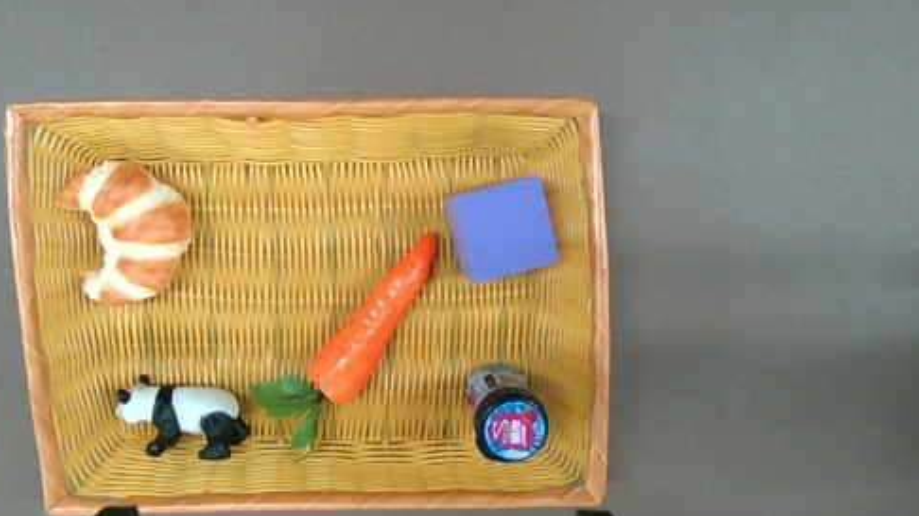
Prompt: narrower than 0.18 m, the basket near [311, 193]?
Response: Nope

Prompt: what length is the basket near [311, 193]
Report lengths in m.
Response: 0.396 m

